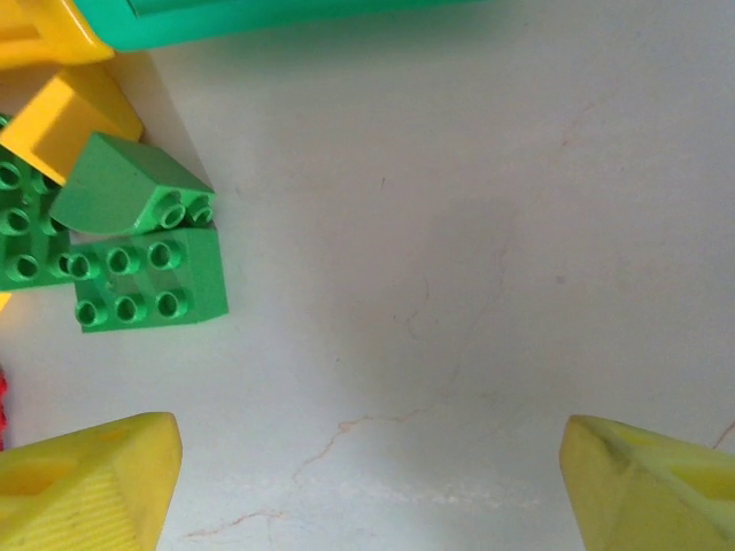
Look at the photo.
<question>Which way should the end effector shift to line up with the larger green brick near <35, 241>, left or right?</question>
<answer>left</answer>
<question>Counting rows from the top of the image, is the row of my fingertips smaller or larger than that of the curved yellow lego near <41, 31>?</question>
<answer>larger</answer>
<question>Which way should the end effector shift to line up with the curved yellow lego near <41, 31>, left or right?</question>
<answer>left</answer>
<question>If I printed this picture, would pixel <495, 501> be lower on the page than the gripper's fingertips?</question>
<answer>yes</answer>
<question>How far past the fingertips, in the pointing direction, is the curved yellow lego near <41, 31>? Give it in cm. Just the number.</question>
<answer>7.8</answer>
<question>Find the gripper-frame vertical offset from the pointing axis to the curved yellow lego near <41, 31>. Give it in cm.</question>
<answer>up 7.7</answer>
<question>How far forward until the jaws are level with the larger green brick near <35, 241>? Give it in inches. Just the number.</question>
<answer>3.2</answer>
